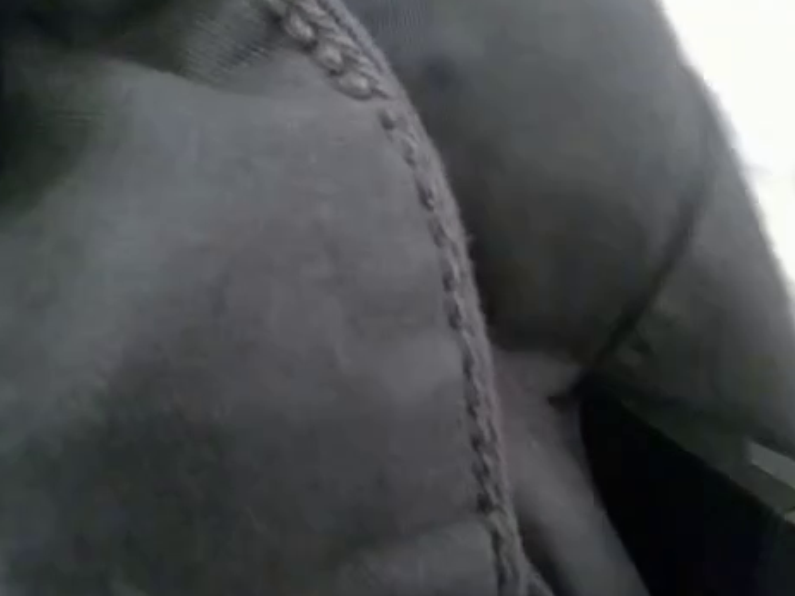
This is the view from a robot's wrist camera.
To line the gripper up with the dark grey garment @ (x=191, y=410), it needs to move 0.030 meters left.
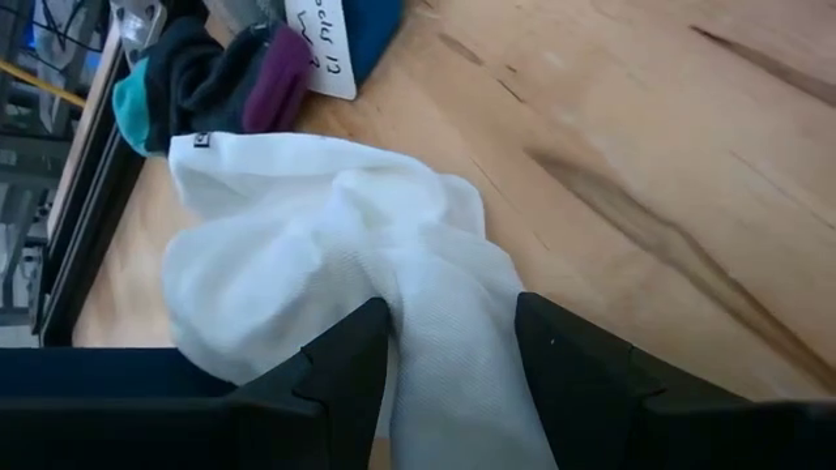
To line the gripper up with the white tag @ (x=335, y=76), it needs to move 0.044 meters left.
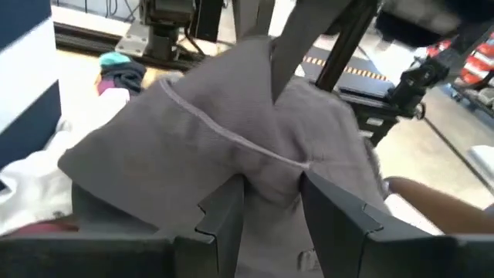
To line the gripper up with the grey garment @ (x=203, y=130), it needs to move 0.030 meters left.
